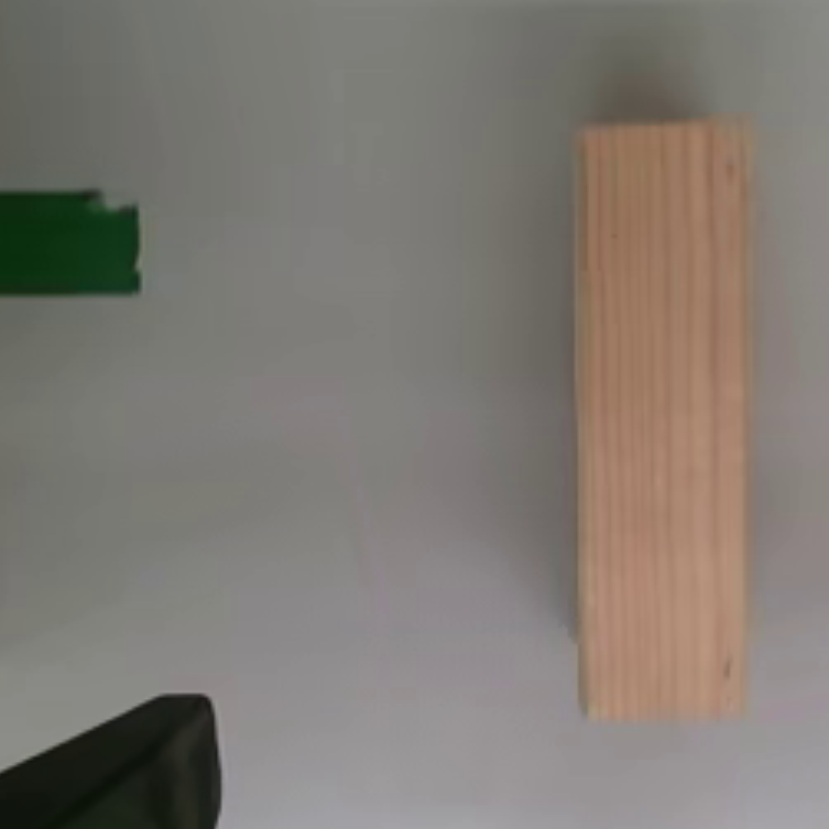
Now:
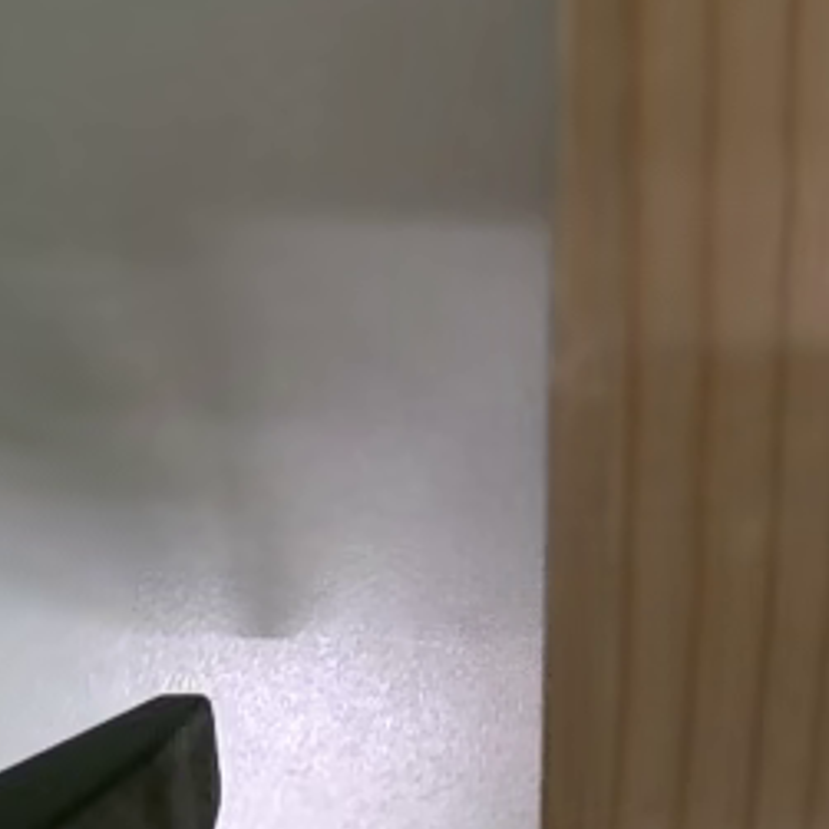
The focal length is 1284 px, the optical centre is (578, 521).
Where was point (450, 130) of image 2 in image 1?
[539, 288]
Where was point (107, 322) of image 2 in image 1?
[421, 357]
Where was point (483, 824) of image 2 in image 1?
[554, 553]
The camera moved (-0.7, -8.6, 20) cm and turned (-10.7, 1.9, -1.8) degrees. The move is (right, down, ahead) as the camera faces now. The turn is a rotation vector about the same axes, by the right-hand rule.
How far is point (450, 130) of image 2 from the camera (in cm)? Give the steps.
Match in image 1: (539, 288)
Lens distortion: small
Without the rotation = (539, 288) rotated by (10.7, -1.9, 1.8) degrees = (505, 26)
Disparity in y = 26 - 130 = -104 px
Pixels from centre = 26 - 521 = -495 px
Depth = (focal length * move down - pixels from centre * move ahead) / disparity = (1284 * (-8.6) - (-495) * 20) / (-104) = (-11042.4 - (-9900)) / (-104) = -1142.4 / (-104) = 11.0 cm
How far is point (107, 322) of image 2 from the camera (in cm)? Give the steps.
Match in image 1: (421, 357)
Lens distortion: small
Without the rotation = (421, 357) rotated by (10.7, -1.9, 1.8) degrees = (379, 97)
Disparity in x = 379 - 107 = 272 px
Pixels from centre = 379 - 578 = -199 px
Depth = (focal length * move right - pixels from centre * move ahead) / disparity = (1284 * (-0.7) - (-199) * 20) / 272 = (-898.8 - (-3980)) / 272 = 3081.2 / 272 = 11.3 cm
